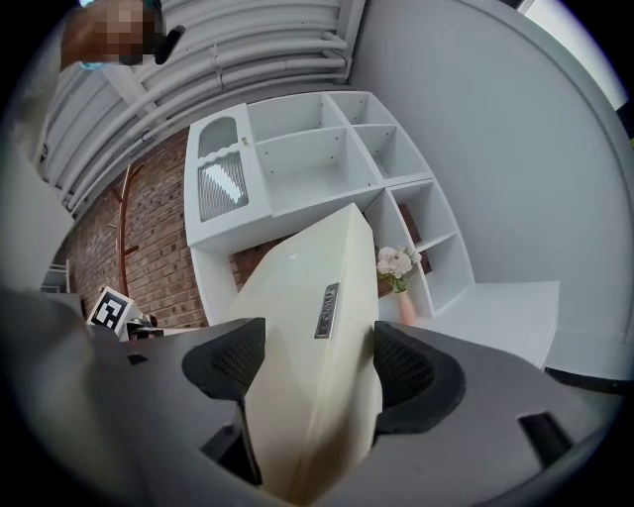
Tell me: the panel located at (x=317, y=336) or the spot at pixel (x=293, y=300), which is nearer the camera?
In the comparison between the panel located at (x=317, y=336) and the spot at pixel (x=293, y=300), the closer to the camera is the panel located at (x=317, y=336).
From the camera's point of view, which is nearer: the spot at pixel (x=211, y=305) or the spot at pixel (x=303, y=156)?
Comparing the spot at pixel (x=211, y=305) with the spot at pixel (x=303, y=156), the nearer to the camera is the spot at pixel (x=211, y=305).
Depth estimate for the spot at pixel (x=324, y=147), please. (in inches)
From the lens, the spot at pixel (x=324, y=147) is about 25 inches away.
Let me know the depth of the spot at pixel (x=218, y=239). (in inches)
The scene depth at the spot at pixel (x=218, y=239) is 18 inches.
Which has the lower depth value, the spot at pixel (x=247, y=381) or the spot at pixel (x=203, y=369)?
Between the spot at pixel (x=247, y=381) and the spot at pixel (x=203, y=369), the one more in the foreground is the spot at pixel (x=203, y=369).
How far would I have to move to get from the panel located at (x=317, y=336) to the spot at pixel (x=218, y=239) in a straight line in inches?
A string stretched from the panel located at (x=317, y=336) to the spot at pixel (x=218, y=239) would measure 20 inches.
